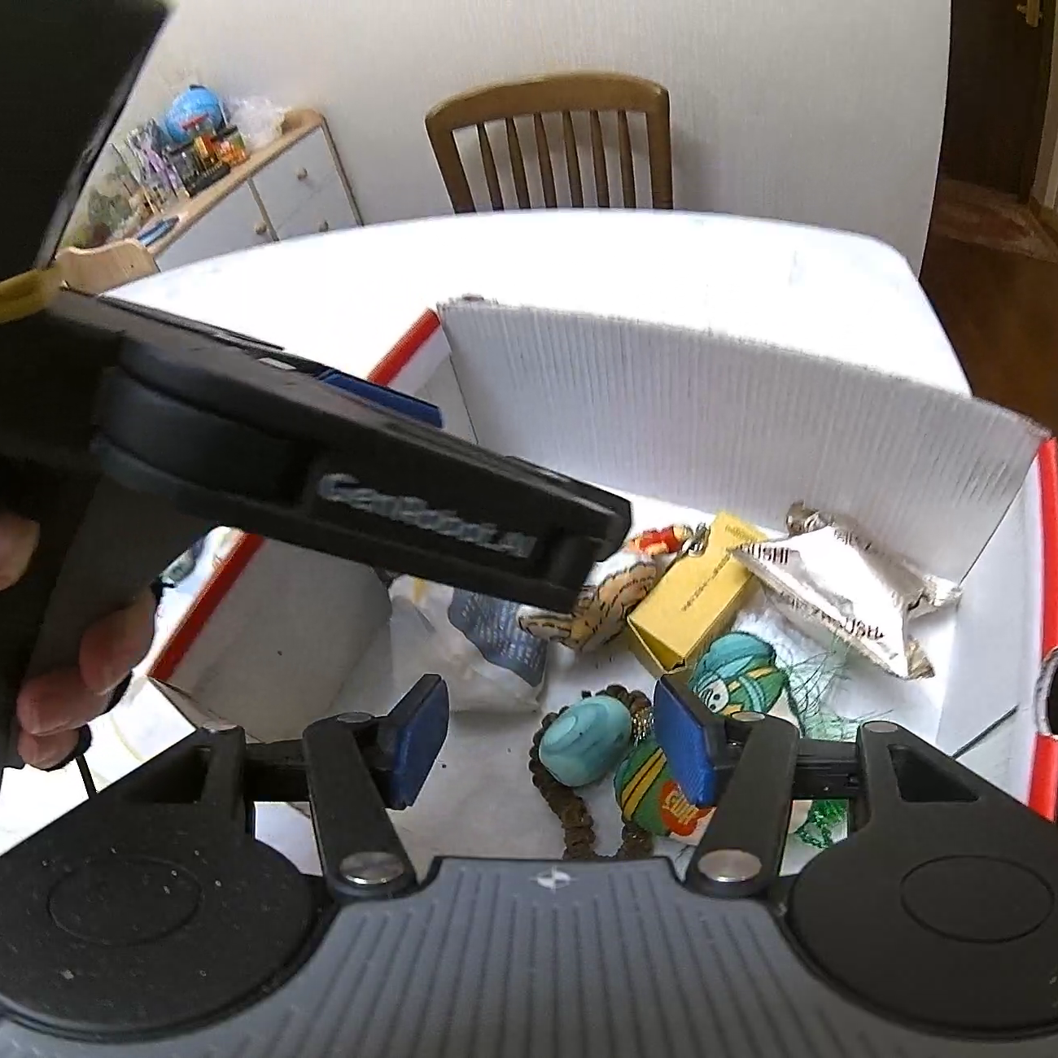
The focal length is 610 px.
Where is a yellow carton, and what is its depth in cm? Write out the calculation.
Pixel: (692, 591)
Endpoints: (669, 569), (730, 622)
Apparent size = sqrt((730 - 669)**2 + (622 - 569)**2) = 81 px
True size ~ 3.4 cm
Distance from the camera = focal length * true size / apparent size = 610 * 3.4 / 81 = 25.6 cm
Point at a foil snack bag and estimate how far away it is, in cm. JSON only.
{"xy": [851, 583], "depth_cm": 21.4}
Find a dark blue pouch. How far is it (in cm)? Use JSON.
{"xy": [501, 640], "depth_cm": 23.7}
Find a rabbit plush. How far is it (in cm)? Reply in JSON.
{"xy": [607, 603], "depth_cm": 23.9}
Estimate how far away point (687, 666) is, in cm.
23.5
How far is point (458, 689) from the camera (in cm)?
23.7
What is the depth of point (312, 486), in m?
0.078
